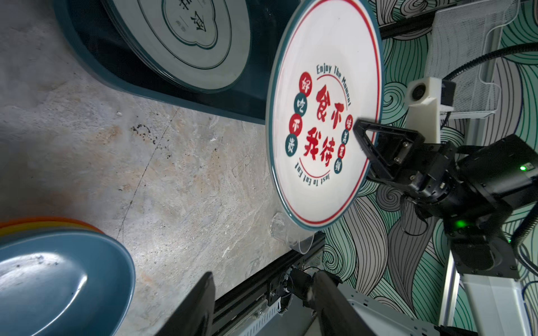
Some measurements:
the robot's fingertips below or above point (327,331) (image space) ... above
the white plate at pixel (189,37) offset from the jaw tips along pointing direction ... 23.5 cm
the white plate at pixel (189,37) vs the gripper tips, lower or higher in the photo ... higher
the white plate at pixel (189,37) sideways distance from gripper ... left by 9.5 cm
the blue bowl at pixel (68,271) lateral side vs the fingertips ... left
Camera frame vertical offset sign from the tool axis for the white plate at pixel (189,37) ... up
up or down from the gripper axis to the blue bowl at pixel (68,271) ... down
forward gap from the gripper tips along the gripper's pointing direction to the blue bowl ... 4.8 cm
